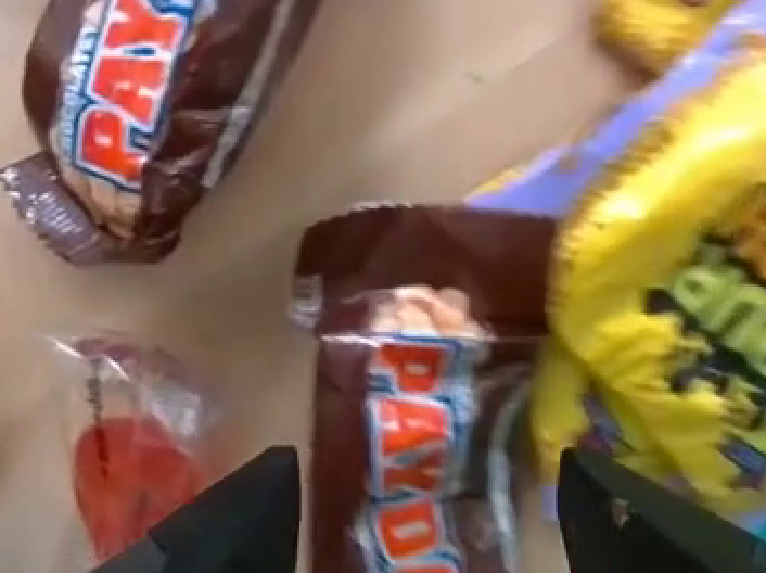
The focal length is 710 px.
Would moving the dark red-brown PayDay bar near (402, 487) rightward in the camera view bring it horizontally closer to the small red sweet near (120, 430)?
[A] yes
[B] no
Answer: [B] no
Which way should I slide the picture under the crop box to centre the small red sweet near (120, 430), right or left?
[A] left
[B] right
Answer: [B] right
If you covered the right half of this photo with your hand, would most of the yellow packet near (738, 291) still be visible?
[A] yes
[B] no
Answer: [B] no
